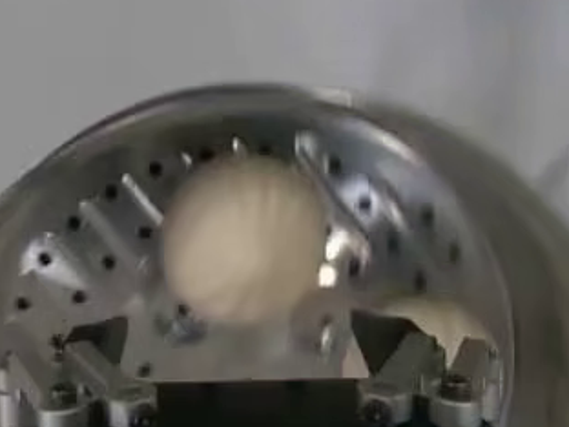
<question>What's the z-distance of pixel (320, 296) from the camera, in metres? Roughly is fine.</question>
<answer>That's 0.30 metres.</answer>
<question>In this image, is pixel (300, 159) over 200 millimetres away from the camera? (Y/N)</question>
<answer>Y</answer>
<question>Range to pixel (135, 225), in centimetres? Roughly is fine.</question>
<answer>Its depth is about 28 centimetres.</answer>
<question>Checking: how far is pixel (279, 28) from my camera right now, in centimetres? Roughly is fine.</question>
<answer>Pixel (279, 28) sits about 42 centimetres away.</answer>
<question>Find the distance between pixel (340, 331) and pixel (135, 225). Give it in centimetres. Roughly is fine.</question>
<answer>Just about 12 centimetres.</answer>
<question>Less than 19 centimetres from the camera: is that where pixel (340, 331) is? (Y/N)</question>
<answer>N</answer>
